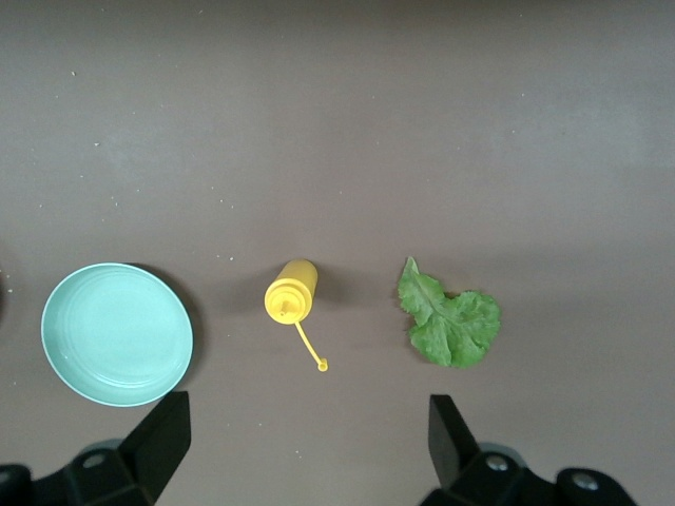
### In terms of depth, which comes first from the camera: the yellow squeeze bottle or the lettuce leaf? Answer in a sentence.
I'd say the yellow squeeze bottle.

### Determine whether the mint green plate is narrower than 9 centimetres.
no

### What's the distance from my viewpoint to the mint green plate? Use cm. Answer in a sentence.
Its depth is about 55.1 centimetres.

